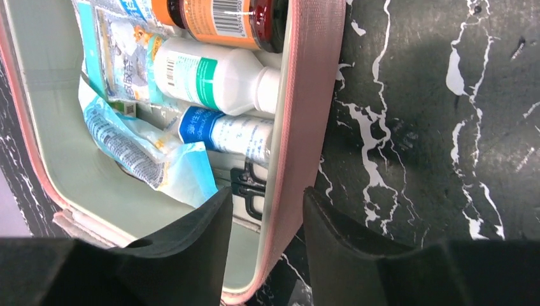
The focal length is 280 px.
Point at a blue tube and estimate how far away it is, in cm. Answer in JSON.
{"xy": [230, 134], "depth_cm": 20.2}
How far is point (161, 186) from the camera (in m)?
0.231
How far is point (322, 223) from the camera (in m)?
0.094
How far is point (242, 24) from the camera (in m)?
0.161
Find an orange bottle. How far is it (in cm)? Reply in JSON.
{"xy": [223, 21], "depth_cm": 16.5}
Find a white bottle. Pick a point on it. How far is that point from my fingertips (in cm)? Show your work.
Where the fingertips would meet: at (255, 188), depth ≈ 14.9 cm
White bottle: at (217, 79), depth ≈ 17.9 cm
Ahead = object depth − fingertip depth = 17.9 − 14.9 = 3.0 cm
Right of the fingertips ≈ -2.7 cm
Down from the fingertips ≈ -6.7 cm
Distance = √(ahead² + right² + down²) = √(3.0² + (-2.7)² + (-6.7)²) = 7.8 cm
